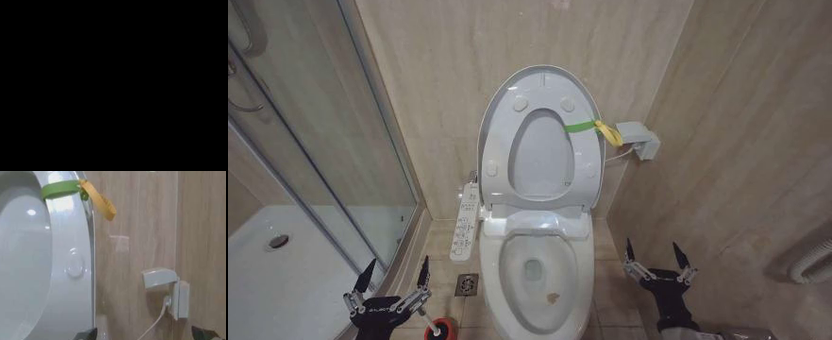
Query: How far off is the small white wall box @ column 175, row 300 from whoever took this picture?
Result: The small white wall box @ column 175, row 300 appears at a camera distance of 64.8 cm.
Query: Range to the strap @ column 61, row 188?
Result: The camera sees the strap @ column 61, row 188 at a depth of 46.5 cm.
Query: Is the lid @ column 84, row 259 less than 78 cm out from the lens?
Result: yes
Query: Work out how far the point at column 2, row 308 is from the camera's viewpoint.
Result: The camera is separated from the point at column 2, row 308 by 46.9 cm.
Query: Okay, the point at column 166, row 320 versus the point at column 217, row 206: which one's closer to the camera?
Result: Of the point at column 166, row 320 and the point at column 217, row 206, the shallower in depth is the point at column 217, row 206.
